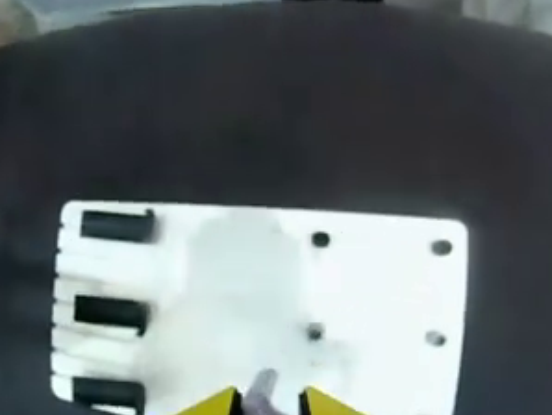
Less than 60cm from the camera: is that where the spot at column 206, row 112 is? yes
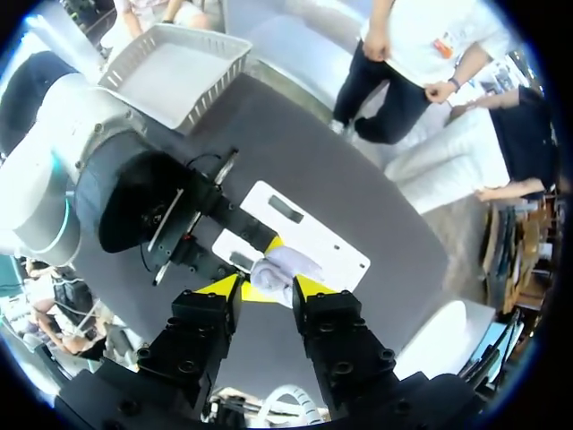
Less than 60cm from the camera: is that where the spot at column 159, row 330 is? yes
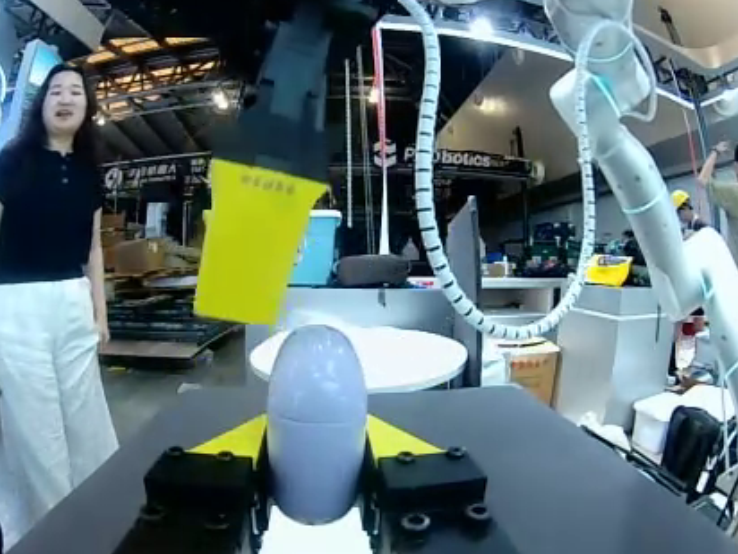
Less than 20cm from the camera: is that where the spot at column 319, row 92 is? yes
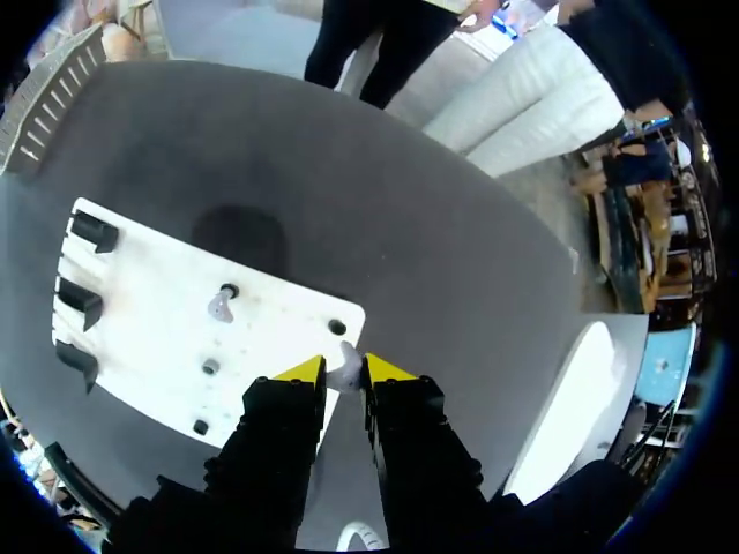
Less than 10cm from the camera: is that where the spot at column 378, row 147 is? no
